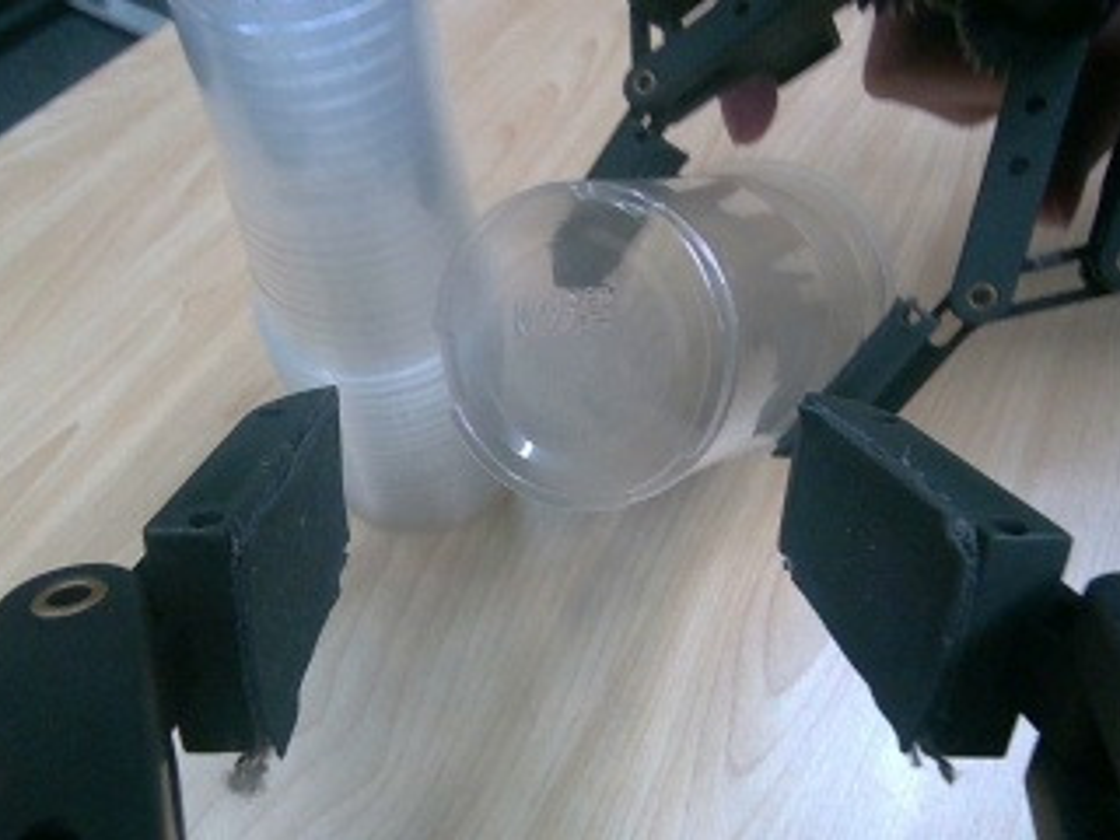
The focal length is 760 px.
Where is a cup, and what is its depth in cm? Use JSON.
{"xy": [659, 306], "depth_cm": 11.0}
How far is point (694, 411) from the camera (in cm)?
10.9
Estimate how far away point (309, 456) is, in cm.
9.0
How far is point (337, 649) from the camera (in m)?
0.251
